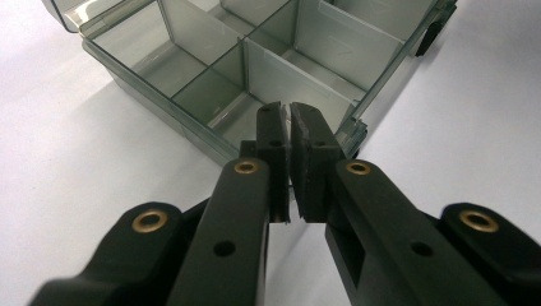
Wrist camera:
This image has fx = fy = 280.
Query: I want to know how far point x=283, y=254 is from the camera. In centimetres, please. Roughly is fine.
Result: 13 centimeters.
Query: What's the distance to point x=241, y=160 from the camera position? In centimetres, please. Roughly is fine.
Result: 8 centimeters.
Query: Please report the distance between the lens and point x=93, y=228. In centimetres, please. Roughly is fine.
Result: 13 centimeters.
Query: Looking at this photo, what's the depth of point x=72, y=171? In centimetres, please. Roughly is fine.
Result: 14 centimeters.
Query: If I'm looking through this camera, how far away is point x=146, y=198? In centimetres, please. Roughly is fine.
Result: 14 centimeters.
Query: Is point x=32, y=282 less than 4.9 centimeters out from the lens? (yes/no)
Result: No.
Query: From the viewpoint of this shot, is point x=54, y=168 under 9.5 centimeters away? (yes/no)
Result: No.
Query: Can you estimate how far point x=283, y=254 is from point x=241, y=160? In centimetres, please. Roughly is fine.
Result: 7 centimeters.
